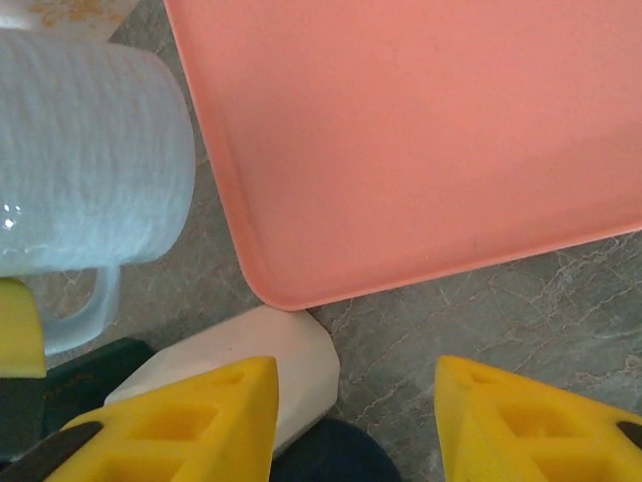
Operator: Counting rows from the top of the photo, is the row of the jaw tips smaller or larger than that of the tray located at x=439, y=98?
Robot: The row number is larger for the jaw tips.
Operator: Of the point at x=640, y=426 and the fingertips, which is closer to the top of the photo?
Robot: The fingertips are nearer the top of the photo than the point at x=640, y=426.
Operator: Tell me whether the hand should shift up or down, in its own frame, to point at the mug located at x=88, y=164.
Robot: Go up.
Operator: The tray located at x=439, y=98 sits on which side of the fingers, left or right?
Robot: Hmm, right.
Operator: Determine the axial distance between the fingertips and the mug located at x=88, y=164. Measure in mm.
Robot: 77 mm in the pointing direction.
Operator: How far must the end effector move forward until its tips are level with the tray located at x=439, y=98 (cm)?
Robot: It's 15.3 cm.
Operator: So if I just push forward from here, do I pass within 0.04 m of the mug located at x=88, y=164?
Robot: No
